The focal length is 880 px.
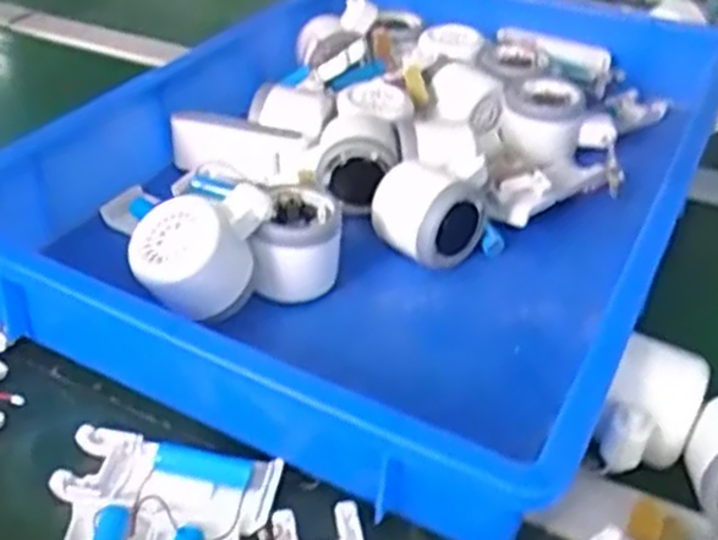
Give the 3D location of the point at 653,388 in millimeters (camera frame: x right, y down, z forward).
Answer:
(143, 57, 437)

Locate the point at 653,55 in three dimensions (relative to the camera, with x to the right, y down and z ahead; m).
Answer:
(0.252, -0.183, 0.759)

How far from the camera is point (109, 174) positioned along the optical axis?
1.934 feet

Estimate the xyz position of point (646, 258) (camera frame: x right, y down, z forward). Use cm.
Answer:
(15.2, -0.6, 47.4)

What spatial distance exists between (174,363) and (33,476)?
9.3cm

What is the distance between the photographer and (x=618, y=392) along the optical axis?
438 millimetres

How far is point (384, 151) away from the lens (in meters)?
0.59

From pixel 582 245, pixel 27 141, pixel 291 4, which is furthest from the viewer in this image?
pixel 291 4

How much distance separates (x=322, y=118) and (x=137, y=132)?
0.13m

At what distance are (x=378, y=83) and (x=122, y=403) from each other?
321mm

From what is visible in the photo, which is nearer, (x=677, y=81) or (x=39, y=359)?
(x=39, y=359)

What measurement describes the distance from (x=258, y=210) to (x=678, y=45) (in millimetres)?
442

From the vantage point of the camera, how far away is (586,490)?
438 millimetres

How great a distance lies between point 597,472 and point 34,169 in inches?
14.35

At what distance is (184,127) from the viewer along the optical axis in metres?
0.62

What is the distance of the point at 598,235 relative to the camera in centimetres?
60.3

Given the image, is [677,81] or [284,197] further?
[677,81]

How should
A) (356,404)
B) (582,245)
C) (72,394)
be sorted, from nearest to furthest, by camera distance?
1. (356,404)
2. (72,394)
3. (582,245)

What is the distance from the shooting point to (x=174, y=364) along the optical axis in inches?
19.25

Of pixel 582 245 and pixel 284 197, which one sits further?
pixel 582 245

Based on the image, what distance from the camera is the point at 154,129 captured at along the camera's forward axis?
0.62 m

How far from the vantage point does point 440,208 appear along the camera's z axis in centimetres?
53.6

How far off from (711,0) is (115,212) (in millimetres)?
692
